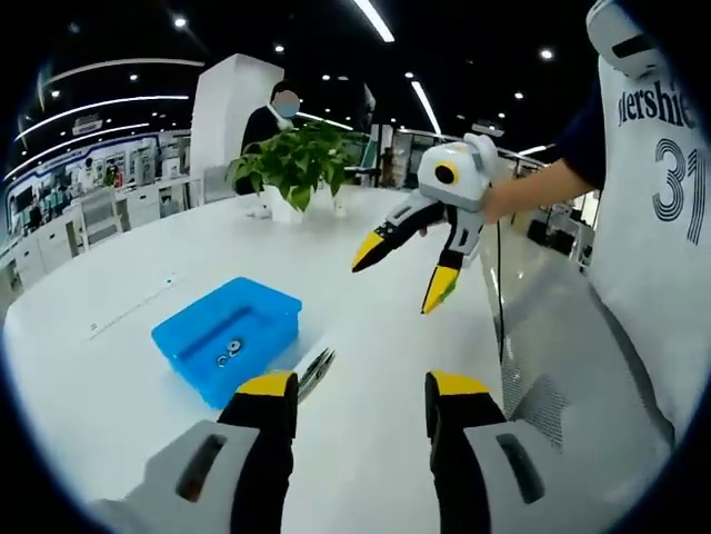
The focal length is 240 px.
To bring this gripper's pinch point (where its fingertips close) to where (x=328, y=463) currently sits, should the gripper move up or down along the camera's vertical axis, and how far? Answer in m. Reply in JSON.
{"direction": "down", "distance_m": 0.115}

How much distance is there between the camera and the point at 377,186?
6.099ft

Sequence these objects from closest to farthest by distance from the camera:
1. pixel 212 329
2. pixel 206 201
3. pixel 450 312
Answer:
pixel 212 329, pixel 450 312, pixel 206 201

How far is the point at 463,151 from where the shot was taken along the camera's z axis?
0.206m

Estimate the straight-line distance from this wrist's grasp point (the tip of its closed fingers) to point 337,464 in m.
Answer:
0.125

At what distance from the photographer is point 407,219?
0.861ft

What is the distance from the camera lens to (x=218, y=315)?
289 mm

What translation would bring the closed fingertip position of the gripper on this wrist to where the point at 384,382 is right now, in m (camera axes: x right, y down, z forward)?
(0.025, 0.072, 0.136)

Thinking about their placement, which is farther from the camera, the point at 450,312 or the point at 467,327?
the point at 450,312

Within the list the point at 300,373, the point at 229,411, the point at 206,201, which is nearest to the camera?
the point at 229,411

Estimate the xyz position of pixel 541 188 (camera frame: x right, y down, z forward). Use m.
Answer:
(0.264, -0.118, 0.254)

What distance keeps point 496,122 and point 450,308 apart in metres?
5.945

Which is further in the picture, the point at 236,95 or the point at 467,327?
the point at 236,95

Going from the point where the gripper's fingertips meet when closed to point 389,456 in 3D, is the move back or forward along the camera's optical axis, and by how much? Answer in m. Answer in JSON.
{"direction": "forward", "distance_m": 0.052}

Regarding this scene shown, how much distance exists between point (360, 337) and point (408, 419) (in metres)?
0.137

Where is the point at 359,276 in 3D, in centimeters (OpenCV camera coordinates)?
(-0.2, 1.4, 47.6)

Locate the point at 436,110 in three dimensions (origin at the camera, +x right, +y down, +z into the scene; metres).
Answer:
(1.806, -3.801, 4.499)

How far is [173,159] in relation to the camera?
2397 mm

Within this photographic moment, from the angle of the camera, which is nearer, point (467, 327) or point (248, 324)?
point (248, 324)

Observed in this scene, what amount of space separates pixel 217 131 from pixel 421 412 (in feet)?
11.969

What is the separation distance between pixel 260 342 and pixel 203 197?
258.2 cm

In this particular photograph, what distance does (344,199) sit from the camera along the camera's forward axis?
85.7 centimetres

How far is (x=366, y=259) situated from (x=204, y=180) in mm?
2650

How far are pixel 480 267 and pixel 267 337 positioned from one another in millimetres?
565

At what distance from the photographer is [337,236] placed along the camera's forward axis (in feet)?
2.220

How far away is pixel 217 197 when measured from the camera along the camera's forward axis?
2.180 metres

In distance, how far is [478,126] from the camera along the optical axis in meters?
4.609
